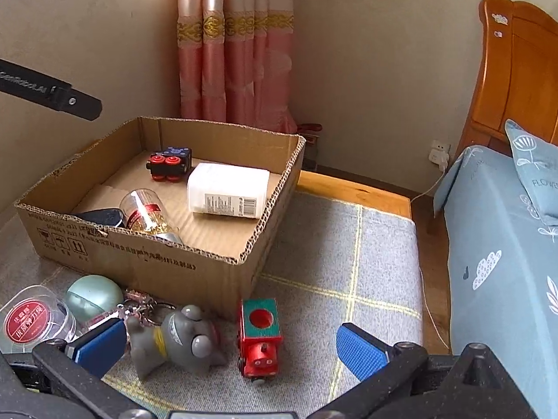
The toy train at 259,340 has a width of 3 centimetres.
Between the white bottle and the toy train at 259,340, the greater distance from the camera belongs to the white bottle.
